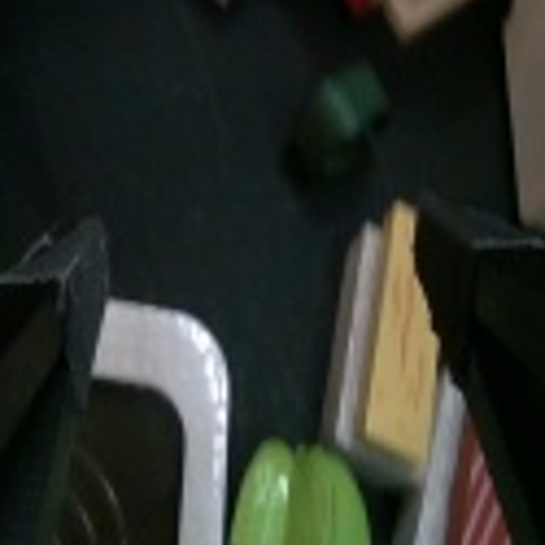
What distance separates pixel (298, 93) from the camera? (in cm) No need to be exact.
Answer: 33 cm
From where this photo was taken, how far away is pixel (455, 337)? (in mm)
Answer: 134 mm
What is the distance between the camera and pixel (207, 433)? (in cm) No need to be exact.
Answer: 23 cm
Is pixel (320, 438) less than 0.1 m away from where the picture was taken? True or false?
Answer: false
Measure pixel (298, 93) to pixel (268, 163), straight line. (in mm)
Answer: 35 mm
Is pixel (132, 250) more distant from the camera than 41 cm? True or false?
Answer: false
